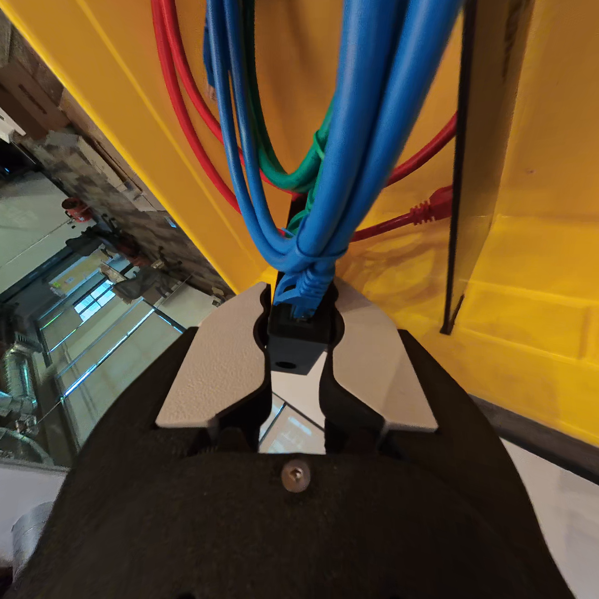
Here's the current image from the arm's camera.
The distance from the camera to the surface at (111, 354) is 457.4cm.
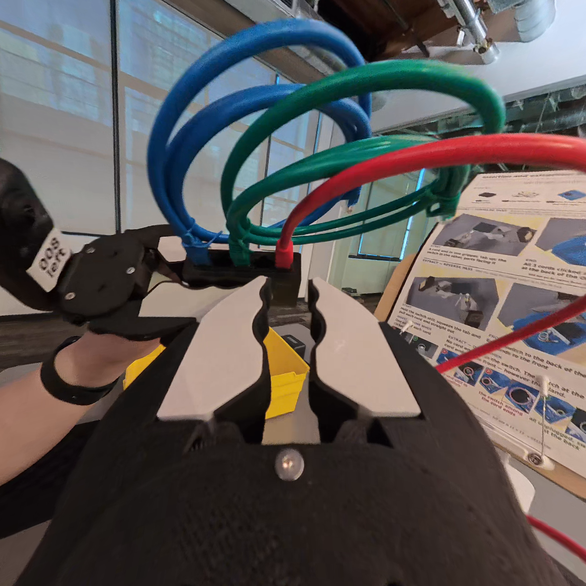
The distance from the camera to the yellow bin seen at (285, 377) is 43.1cm.
